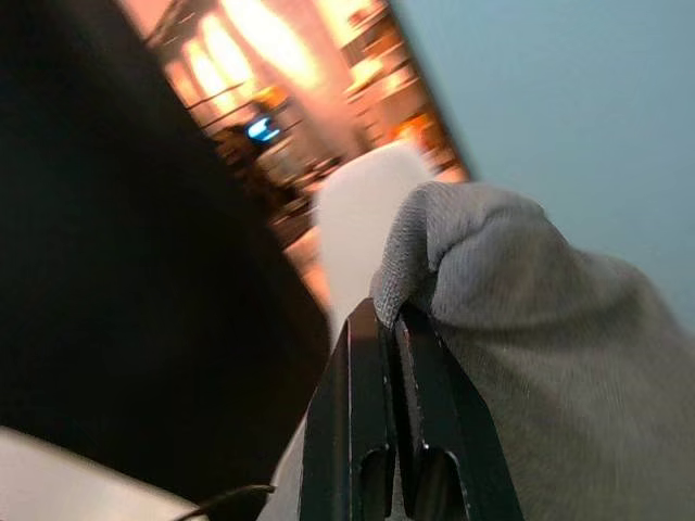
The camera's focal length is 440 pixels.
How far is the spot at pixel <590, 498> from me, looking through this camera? 9.3 centimetres.
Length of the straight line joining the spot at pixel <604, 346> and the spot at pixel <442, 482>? 6.6 centimetres.
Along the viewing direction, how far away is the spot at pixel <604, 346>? 10.9 centimetres.
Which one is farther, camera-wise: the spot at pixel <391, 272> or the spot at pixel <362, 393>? The spot at pixel <391, 272>.
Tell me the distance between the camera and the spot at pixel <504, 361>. 10.1 centimetres.
